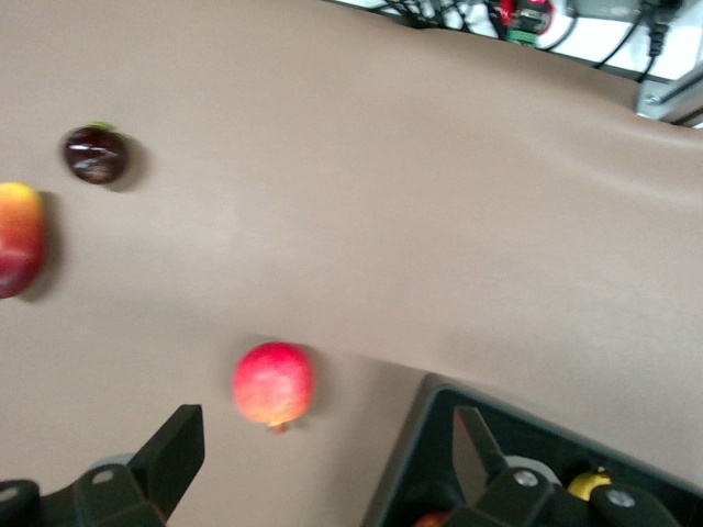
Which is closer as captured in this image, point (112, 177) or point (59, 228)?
point (112, 177)

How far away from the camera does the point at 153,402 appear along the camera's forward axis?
1.508 ft

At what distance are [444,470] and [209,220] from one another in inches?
14.29

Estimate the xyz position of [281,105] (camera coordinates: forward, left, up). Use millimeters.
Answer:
(464, 80, 177)

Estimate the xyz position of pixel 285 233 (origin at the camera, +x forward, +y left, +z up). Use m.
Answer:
(0.459, 0.075, 0.038)

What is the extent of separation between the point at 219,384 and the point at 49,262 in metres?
0.23

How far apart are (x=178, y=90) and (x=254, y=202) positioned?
0.15 meters

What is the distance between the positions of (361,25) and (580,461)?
0.51 m

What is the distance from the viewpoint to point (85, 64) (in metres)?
0.48

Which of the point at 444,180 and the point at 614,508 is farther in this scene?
the point at 444,180

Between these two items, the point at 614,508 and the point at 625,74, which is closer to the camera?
the point at 614,508

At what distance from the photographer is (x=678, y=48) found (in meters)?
0.43

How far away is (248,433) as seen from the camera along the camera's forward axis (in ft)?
1.49

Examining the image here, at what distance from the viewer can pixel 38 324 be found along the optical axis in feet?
1.54

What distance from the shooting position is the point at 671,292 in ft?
1.44

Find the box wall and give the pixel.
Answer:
(423, 461)

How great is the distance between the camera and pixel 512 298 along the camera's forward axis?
446mm

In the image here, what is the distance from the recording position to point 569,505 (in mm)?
102
